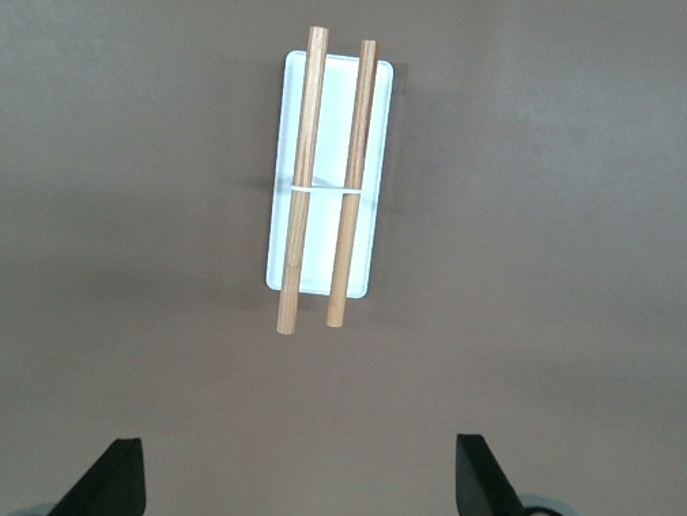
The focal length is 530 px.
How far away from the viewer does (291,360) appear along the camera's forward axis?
22.62 inches

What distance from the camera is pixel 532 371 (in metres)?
0.58

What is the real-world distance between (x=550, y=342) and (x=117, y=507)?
526 millimetres

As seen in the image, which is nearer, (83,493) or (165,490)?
(83,493)

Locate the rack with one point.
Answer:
[329, 187]

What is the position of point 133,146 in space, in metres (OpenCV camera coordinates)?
(-0.211, -0.112, 0.524)

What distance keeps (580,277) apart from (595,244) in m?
0.04

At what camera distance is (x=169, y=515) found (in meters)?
0.61

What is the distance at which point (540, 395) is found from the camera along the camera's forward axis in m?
0.59

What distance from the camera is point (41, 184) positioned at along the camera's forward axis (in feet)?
1.74

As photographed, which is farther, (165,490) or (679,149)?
(165,490)

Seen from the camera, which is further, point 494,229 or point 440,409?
point 440,409

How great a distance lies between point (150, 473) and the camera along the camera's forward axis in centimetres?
59.8

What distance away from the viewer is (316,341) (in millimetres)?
571

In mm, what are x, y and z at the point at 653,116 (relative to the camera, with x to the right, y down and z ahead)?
(313, -143, 529)

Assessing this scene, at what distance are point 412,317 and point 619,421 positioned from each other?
26.7 centimetres

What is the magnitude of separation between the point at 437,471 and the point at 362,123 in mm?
407

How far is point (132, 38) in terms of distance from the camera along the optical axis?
1.650ft
